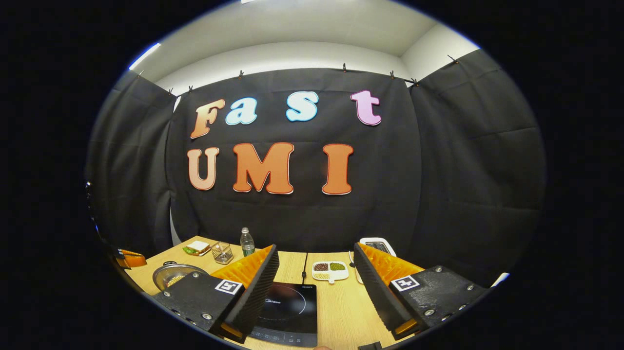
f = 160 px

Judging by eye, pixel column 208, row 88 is 0.825 m from the camera.
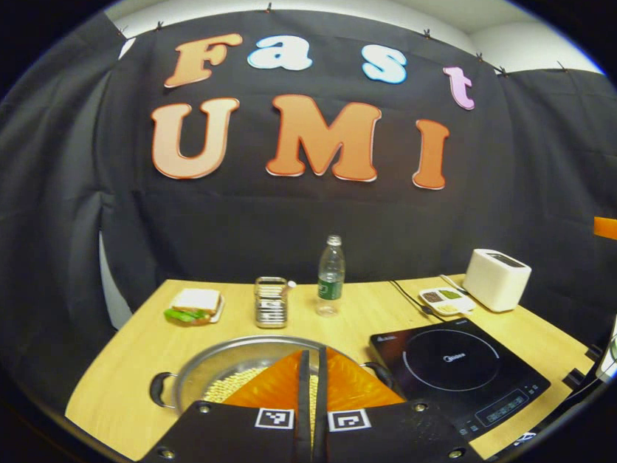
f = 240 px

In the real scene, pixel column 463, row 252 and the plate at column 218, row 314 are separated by 0.991 m, point to point.
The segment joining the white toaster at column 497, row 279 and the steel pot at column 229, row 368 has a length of 0.693 m.
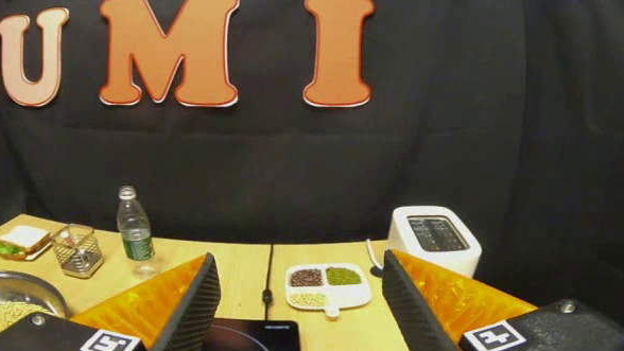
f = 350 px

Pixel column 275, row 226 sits 0.863 m from the camera.
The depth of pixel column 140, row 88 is 0.722 m.
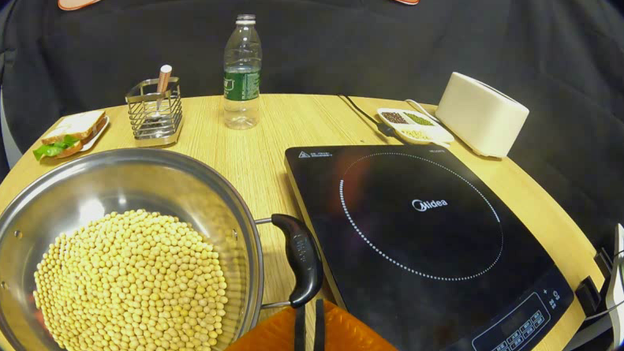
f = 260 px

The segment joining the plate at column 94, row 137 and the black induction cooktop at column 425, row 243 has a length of 0.527 m.
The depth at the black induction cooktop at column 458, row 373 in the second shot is 0.267 m.
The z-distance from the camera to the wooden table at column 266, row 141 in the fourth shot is 0.398 m.
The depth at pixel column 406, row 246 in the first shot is 0.806 m.
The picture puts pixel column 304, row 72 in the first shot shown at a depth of 0.821 m.
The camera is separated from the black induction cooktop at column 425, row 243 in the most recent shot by 0.196 m.
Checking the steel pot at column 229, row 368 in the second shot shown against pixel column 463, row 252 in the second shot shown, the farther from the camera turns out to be pixel column 463, row 252 in the second shot shown.
